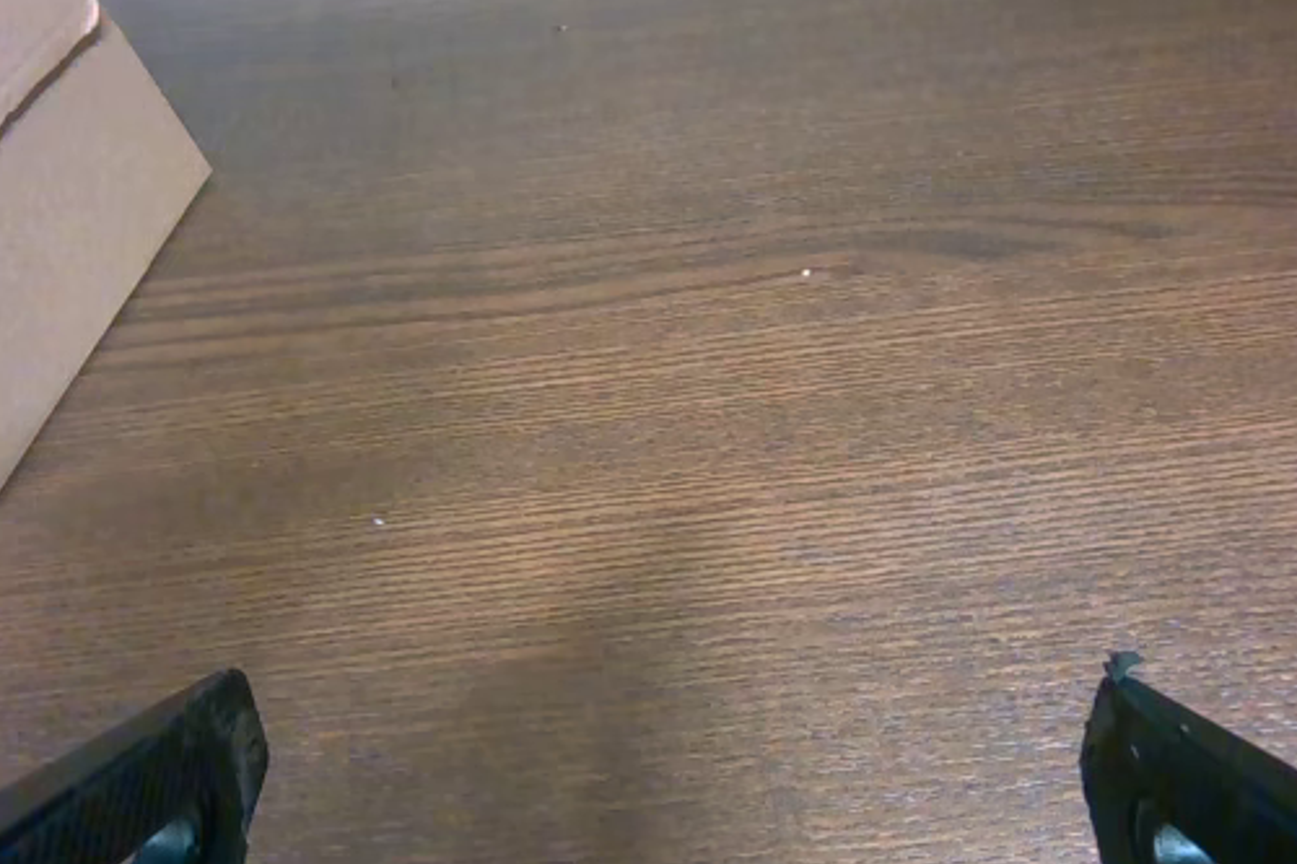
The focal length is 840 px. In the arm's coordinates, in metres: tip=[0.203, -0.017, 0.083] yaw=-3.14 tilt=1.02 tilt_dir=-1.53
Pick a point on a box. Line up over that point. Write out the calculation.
Box: at (35, 172)
Where the gripper would land: (699, 832)
Gap right in the picture ≈ -0.181 m
Gap up in the picture ≈ 0.155 m
Picture right, in the arm's axes = (cos(yaw), sin(yaw)) = (cos(-3.14), sin(-3.14)) = (-1.000, -0.002)
Picture up, in the arm's axes = (-sin(yaw), cos(yaw)) = (0.002, -1.000)
Move = gap right × picture right + gap up × picture up = -0.181 × (-1.000, -0.002) + 0.155 × (0.002, -1.000) = (0.181, -0.155) m
Target = tip + move = (0.203, -0.017) + (0.181, -0.155) = (0.384, -0.172) m
Distance to move = √(0.181² + (-0.155)²) = 0.238 m
Already lined up (within 0.02 m)? 0.238 ≥ 0.02, so no
